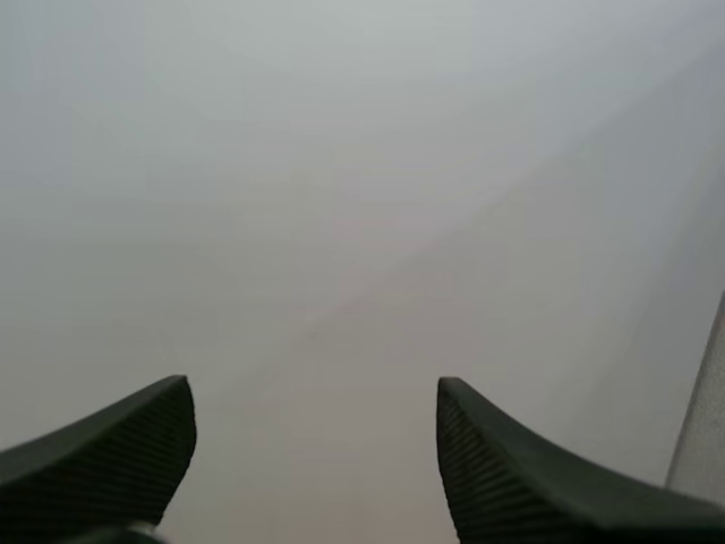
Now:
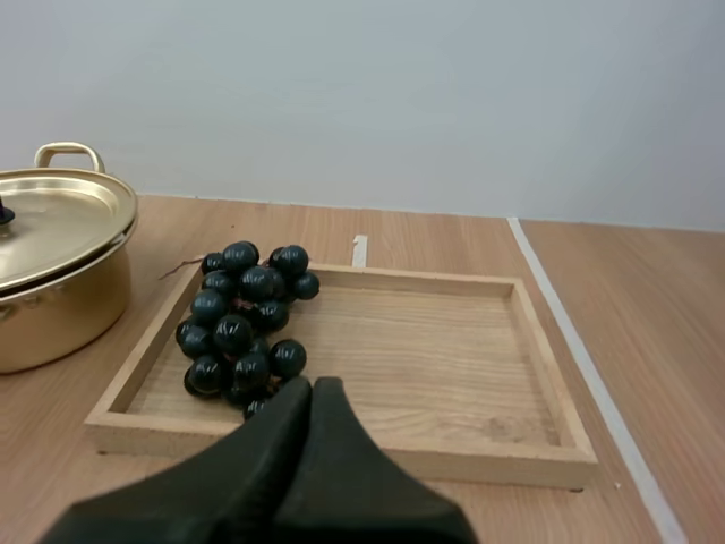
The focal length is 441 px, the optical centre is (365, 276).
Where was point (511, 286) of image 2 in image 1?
out of view
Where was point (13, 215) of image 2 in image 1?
out of view
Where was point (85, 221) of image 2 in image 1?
out of view
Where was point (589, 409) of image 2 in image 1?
out of view
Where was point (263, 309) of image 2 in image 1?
out of view
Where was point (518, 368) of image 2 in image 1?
out of view
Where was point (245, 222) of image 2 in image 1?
out of view
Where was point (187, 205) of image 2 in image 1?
out of view
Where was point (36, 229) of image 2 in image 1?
out of view
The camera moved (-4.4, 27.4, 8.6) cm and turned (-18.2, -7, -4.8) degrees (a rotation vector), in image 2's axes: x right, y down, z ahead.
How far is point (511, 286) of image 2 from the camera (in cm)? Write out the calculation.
Match in image 1: out of view, so can't triangulate
Estimated depth ~ 34.4 cm
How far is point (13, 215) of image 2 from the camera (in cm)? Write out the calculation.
Match in image 1: out of view, so can't triangulate
Estimated depth ~ 28.2 cm
